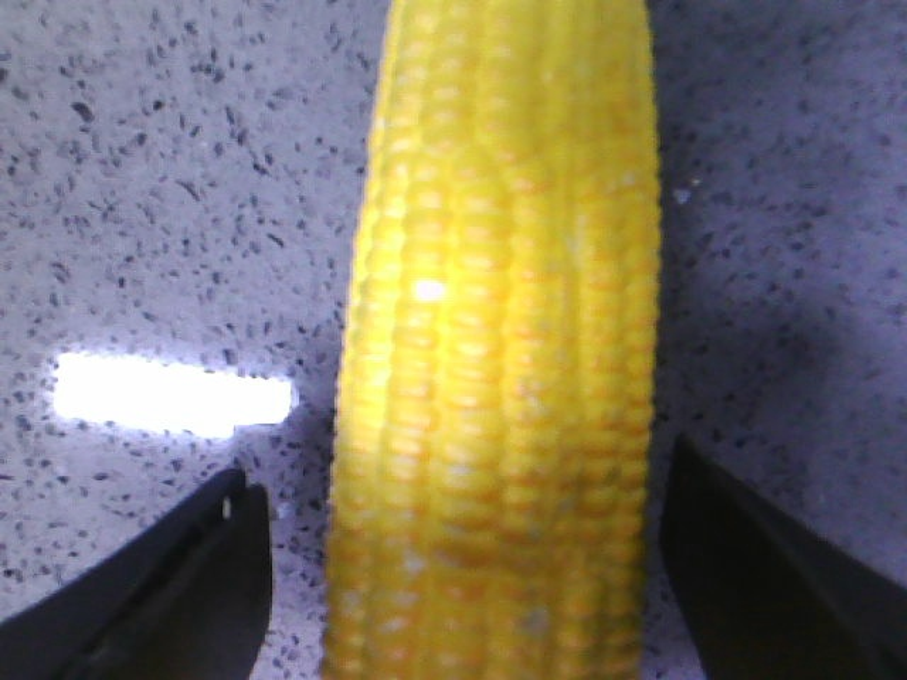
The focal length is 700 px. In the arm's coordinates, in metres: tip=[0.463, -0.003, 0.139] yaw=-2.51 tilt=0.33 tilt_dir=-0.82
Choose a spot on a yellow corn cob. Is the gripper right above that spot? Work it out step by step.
Yellow corn cob: at (496, 397)
Spot straight below the gripper: (466, 515)
Error right in the image: about 0.005 m
Error up in the image: about 0.024 m
Image right, in the arm's axes = (cos(yaw), sin(yaw)) = (cos(-2.51), sin(-2.51)) = (-0.807, -0.590)
Image up, in the arm's axes = (-sin(yaw), cos(yaw)) = (0.590, -0.807)
Move = error right * image right + error up * image up = 0.005 * (-0.807, -0.590) + 0.024 * (0.590, -0.807) = (0.010, -0.022) m
Goal = tip + move = (0.463, -0.003) + (0.010, -0.022) = (0.473, -0.025) m
Distance to move = sqrt(0.010^2 + (-0.022)^2) = 0.024 m
Lined up (within 0.02 m)? 0.024 >= 0.02, so no
